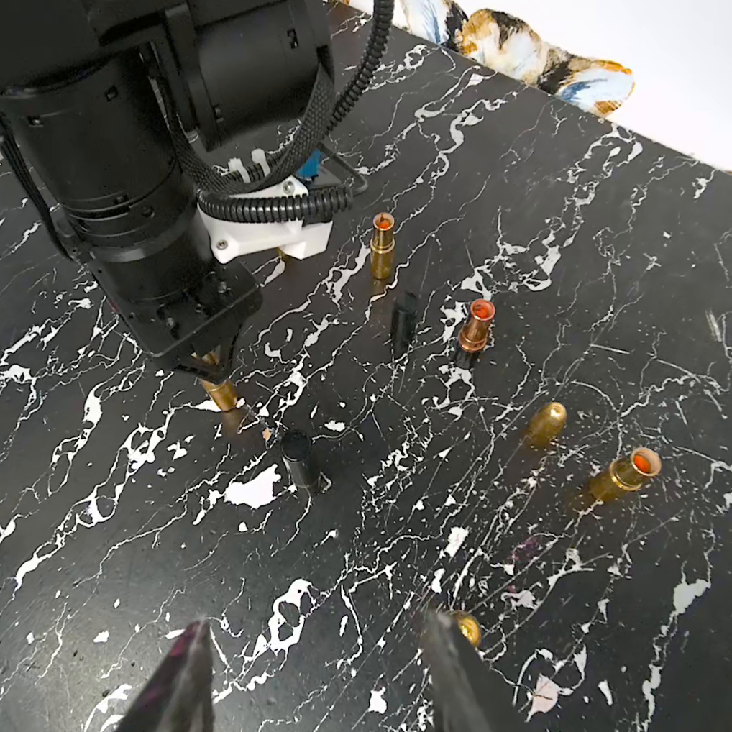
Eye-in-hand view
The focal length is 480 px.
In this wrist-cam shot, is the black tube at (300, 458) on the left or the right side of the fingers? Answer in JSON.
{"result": "left"}

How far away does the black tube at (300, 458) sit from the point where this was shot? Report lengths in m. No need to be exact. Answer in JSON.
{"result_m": 0.29}

